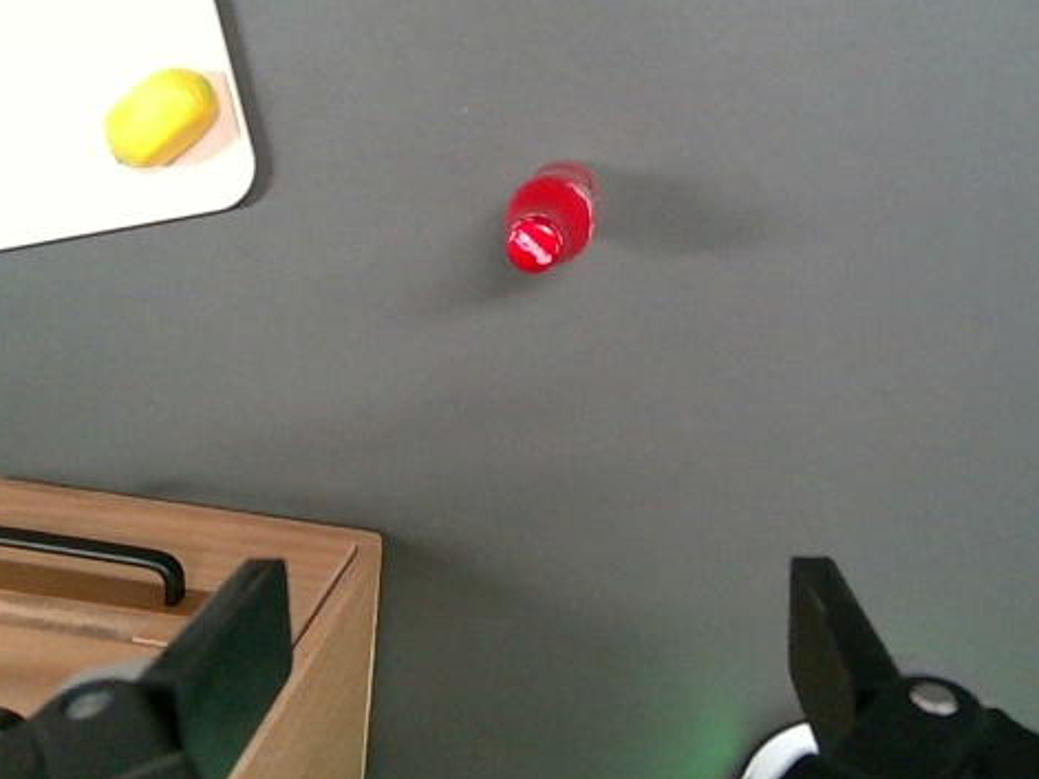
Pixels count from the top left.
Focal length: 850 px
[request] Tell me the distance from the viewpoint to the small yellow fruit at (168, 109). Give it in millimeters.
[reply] 557 millimeters or so.
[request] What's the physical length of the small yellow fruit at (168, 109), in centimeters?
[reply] I make the small yellow fruit at (168, 109) about 7.7 centimeters.
